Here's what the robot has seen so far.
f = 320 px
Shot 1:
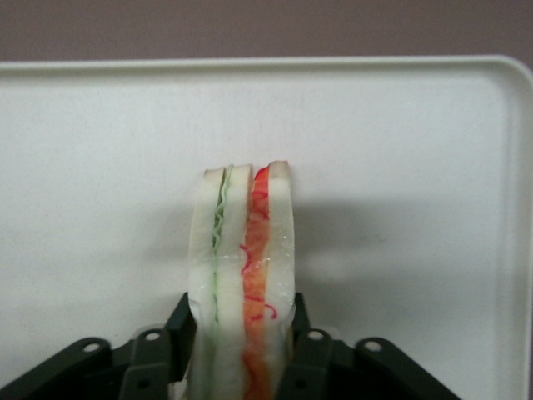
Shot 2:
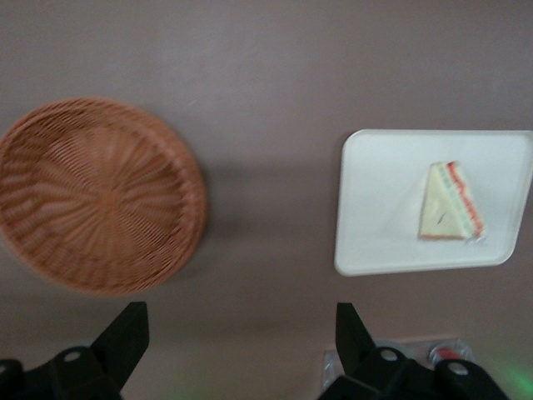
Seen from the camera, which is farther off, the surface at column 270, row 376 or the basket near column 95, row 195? surface at column 270, row 376
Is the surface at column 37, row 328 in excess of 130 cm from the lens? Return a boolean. False
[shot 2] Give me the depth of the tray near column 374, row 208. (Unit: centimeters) 58.5
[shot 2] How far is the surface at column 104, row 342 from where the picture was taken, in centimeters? 11.4
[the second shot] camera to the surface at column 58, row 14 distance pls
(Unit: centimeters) 43.6
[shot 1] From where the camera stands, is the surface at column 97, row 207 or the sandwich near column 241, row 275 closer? sandwich near column 241, row 275
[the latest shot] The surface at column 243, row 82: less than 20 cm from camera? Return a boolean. False
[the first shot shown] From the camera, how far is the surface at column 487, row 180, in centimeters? 20.9
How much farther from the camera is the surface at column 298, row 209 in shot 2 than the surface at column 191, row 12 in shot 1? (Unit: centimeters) 38.5
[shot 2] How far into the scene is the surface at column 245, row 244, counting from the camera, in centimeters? 56.7
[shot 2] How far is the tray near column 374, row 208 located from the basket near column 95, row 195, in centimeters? 46.7
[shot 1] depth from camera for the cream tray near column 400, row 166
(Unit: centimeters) 20.1
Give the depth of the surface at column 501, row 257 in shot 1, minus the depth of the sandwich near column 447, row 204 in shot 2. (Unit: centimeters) -32.5
